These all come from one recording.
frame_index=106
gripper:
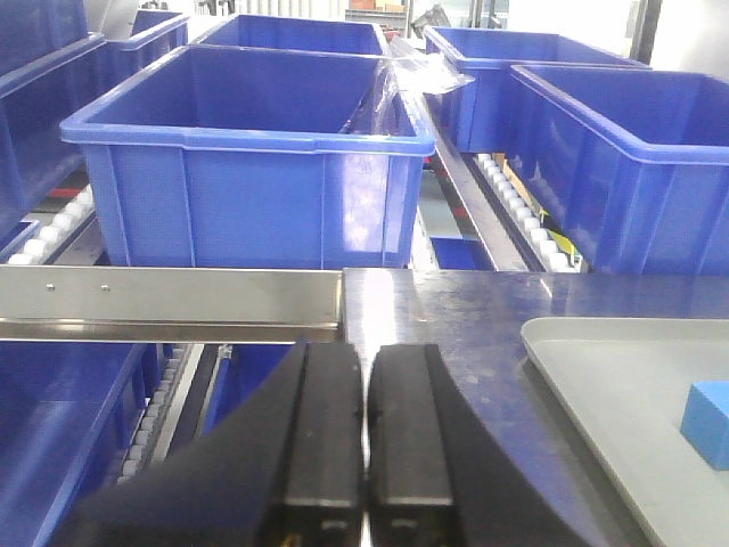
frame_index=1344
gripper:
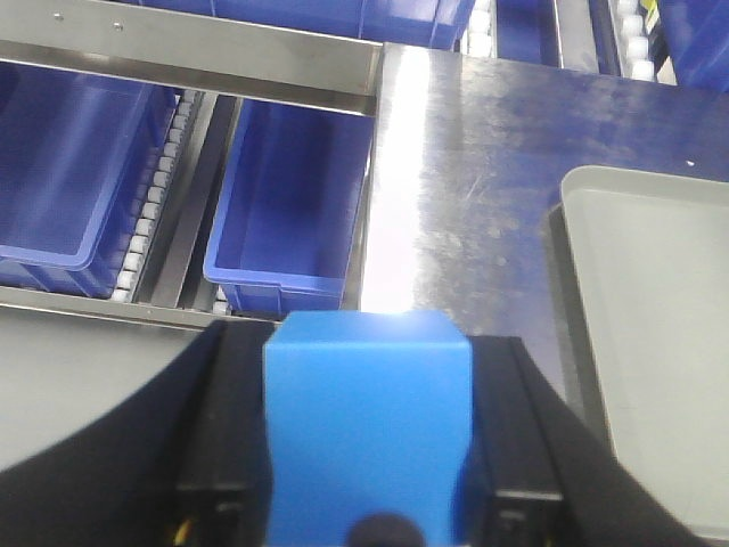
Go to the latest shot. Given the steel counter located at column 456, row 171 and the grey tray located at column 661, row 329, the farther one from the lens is the steel counter.
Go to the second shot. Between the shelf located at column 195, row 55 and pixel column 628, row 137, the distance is 40cm.
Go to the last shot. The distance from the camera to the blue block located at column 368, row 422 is 9cm.
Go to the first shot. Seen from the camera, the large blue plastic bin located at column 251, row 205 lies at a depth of 57cm.
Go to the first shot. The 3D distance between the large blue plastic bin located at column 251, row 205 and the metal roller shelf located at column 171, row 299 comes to 14cm.
